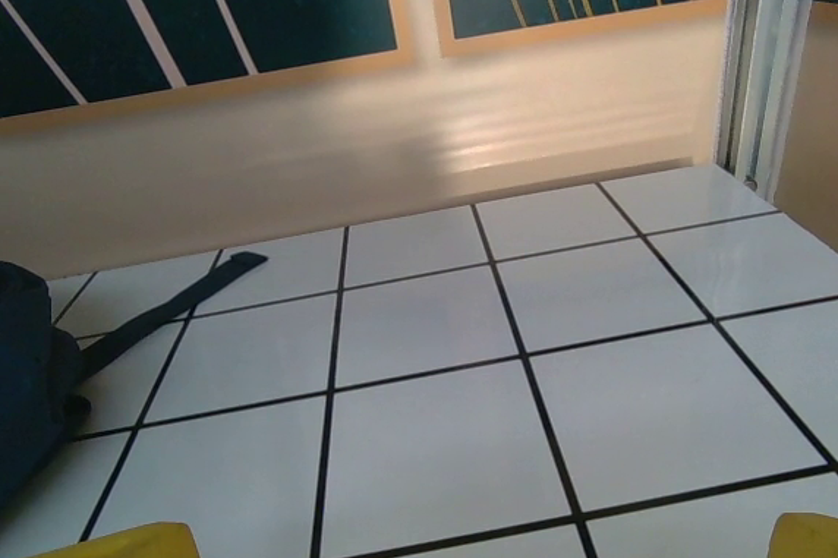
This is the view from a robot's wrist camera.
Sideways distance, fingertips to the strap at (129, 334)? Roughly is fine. left by 0.22 metres
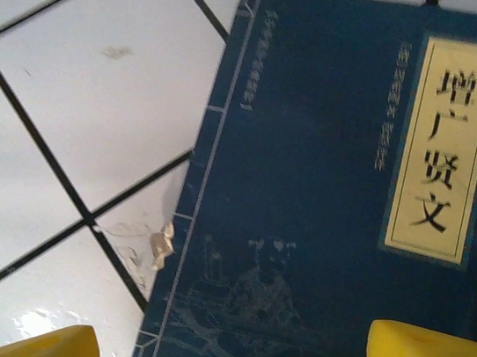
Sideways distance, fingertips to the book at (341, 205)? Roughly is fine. right by 0.05 metres
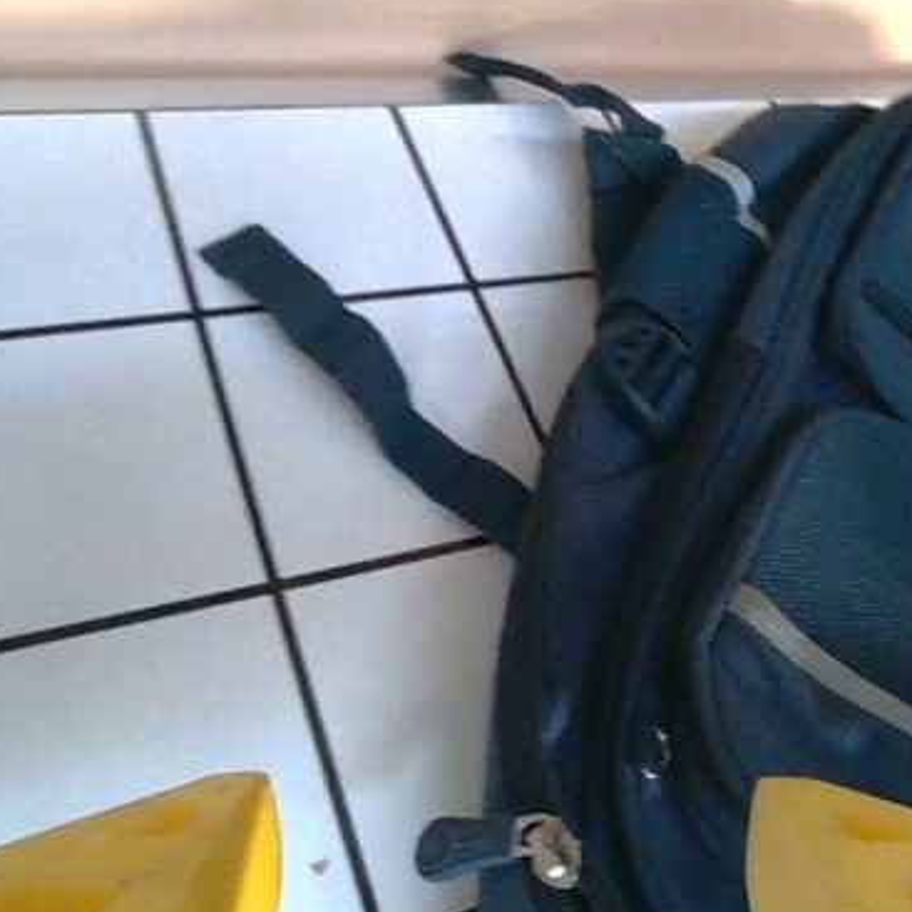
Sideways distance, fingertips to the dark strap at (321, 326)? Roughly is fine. left by 0.06 metres
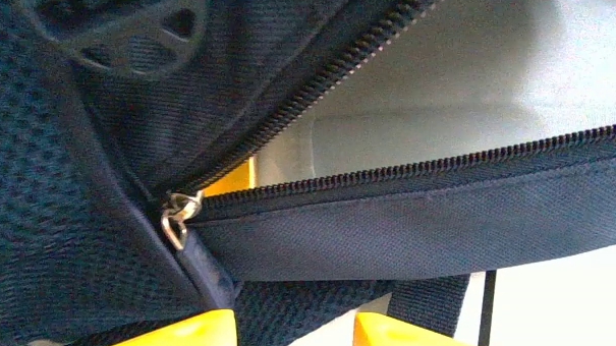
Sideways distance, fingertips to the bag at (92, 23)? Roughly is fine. left by 0.04 metres
